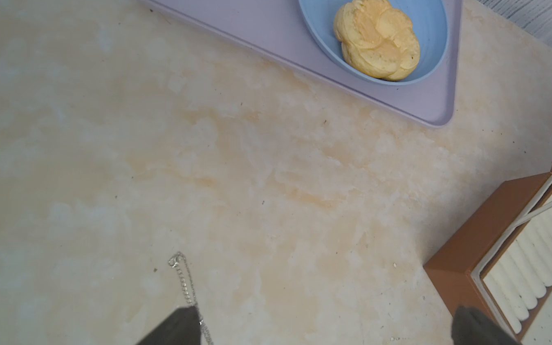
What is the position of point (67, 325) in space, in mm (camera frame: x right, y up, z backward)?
(-141, -98, -220)

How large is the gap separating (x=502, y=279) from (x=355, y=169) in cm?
15.9

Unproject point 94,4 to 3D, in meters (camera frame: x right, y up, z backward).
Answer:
(-0.154, 0.138, -0.261)

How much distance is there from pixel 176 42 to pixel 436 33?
0.303 meters

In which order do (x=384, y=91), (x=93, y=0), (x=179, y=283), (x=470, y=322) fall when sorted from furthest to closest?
(x=384, y=91)
(x=93, y=0)
(x=179, y=283)
(x=470, y=322)

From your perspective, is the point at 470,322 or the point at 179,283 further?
the point at 179,283

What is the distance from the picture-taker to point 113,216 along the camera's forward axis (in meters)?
0.236

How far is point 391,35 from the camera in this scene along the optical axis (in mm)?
274

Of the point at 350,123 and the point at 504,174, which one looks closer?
the point at 350,123

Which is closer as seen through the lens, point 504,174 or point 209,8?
point 209,8

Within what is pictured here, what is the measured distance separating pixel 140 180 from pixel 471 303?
0.301 metres

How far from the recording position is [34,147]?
0.235 meters

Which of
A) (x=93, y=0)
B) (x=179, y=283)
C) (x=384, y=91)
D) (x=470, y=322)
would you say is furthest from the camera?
(x=384, y=91)

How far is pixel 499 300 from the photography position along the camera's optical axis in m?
0.215

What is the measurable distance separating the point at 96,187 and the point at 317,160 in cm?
18.5

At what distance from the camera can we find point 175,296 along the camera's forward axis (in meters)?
0.234

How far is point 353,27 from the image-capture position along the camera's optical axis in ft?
0.845

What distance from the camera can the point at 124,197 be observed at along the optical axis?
0.239m

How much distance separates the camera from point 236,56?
276mm

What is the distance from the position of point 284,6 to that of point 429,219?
0.271 meters

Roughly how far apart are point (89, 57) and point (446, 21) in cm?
38.0

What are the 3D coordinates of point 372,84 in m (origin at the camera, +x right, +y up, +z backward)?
(0.113, 0.095, -0.300)

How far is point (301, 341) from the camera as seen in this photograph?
0.797 ft
